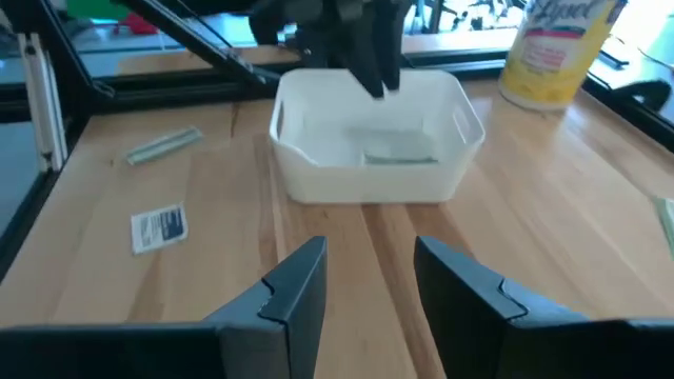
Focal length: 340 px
Prompt: 0.2 metres: is point column 67, row 179 farther than that from the camera?
Response: yes

Prompt: Which is closer: point column 320, row 126, point column 305, row 57?
Response: point column 320, row 126

Prompt: In three-dimensional space, how far apart are point column 171, row 136 and point column 371, row 104?
Response: 0.254 metres

Prompt: please estimate depth for point column 171, row 136
Response: 0.425 metres

Prompt: Estimate the camera's range to point column 334, row 324.
Response: 0.266 metres

Prompt: Okay, point column 371, row 104 versus point column 248, row 278: which one's closer to the camera?
Response: point column 248, row 278

Prompt: How far from point column 305, row 57 is point column 248, row 278?
Response: 0.389 metres

